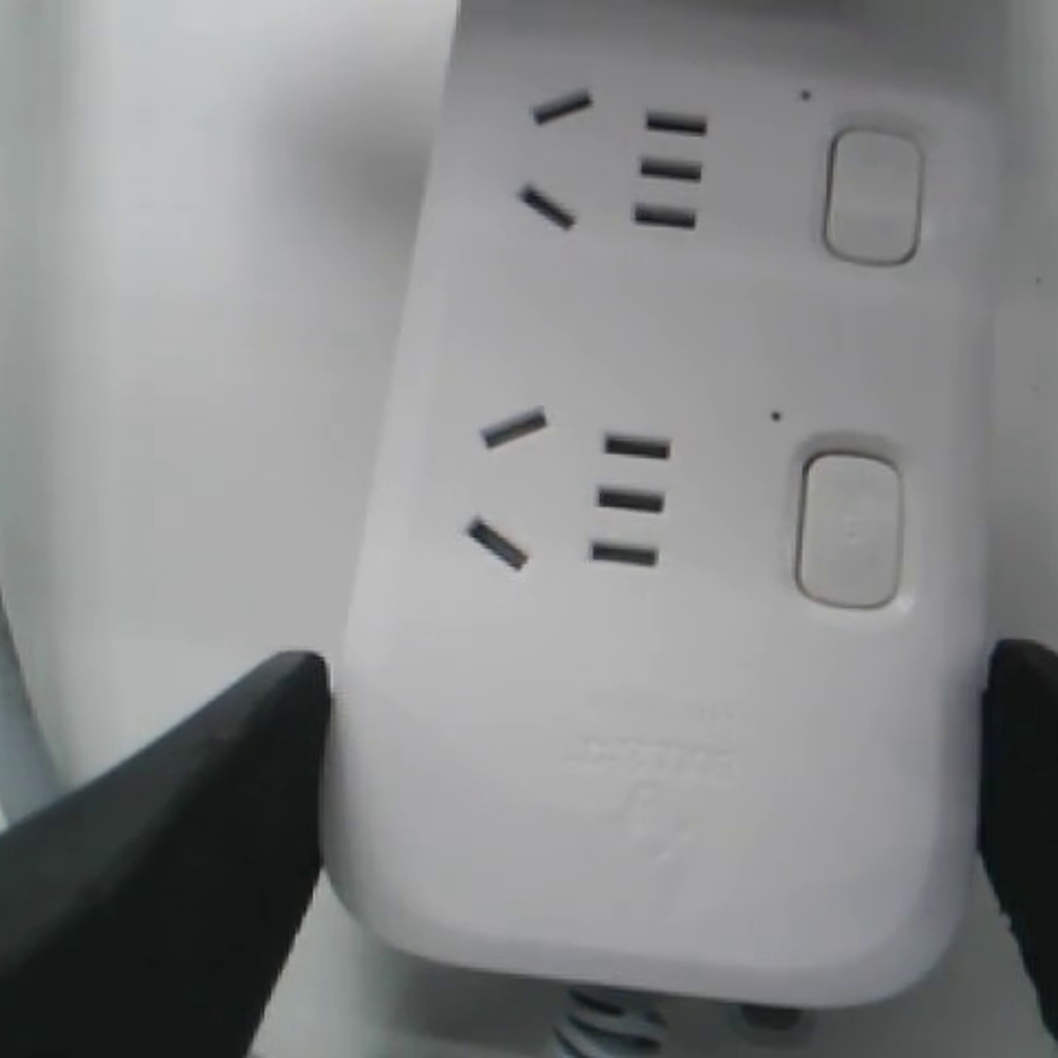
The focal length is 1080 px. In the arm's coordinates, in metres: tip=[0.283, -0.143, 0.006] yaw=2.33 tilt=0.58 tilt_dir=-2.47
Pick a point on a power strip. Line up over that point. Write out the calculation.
Power strip: at (660, 677)
Spot straight below the gripper: (659, 769)
Offset right in the picture ≈ -0.001 m
Offset up in the picture ≈ 0.009 m
Picture right, in the arm's axes = (cos(yaw), sin(yaw)) = (cos(2.33), sin(2.33)) = (-0.688, 0.725)
Picture up, in the arm's axes = (-sin(yaw), cos(yaw)) = (-0.725, -0.688)
Move = offset right × picture right + offset up × picture up = -0.001 × (-0.688, 0.725) + 0.009 × (-0.725, -0.688) = (-0.006, -0.007) m
New position = tip + move = (0.283, -0.143) + (-0.006, -0.007) = (0.277, -0.150) m
Length of the move = √((-0.006)² + (-0.007)²) = 0.009 m
Lined up before the move (within 0.02 m)? 0.009 < 0.02, so yes
